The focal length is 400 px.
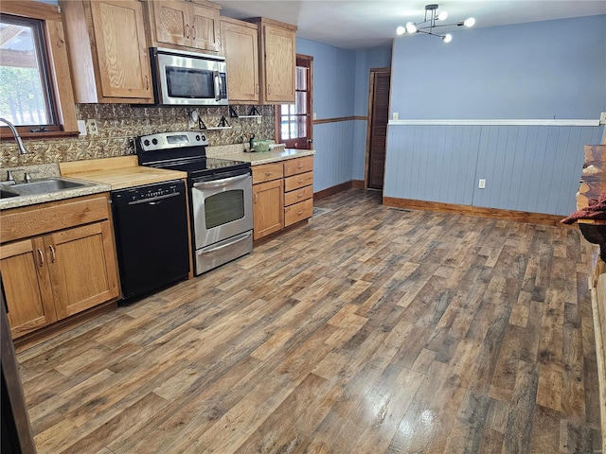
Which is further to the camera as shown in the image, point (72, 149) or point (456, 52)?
point (456, 52)

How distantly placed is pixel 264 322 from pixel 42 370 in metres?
1.25

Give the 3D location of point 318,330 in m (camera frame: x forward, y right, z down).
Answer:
(2.50, 0.10, 0.65)

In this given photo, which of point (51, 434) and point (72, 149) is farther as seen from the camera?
point (72, 149)

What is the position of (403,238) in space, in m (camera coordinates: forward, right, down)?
(4.26, 1.09, 0.13)

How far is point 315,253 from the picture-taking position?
3820 millimetres

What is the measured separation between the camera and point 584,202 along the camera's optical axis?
6.00 feet

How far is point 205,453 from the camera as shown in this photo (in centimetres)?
160

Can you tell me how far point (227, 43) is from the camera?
11.9 feet

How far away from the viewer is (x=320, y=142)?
587cm

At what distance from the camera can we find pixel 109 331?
8.15ft

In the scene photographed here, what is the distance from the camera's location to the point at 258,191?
12.5 feet

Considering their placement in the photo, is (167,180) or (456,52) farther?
(456,52)

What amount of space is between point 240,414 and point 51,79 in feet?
8.24

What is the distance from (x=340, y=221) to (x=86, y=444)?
3678 mm

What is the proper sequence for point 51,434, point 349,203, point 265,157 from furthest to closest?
point 349,203 > point 265,157 > point 51,434

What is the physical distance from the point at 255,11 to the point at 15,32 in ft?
6.51

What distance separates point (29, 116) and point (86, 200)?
2.67 ft

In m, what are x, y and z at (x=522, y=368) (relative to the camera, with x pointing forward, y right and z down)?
(2.13, 1.18, 0.76)

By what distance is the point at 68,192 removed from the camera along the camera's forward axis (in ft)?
7.49

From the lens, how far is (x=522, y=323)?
256cm

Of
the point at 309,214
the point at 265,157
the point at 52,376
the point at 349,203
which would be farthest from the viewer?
the point at 349,203

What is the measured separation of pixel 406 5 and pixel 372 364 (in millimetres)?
3152
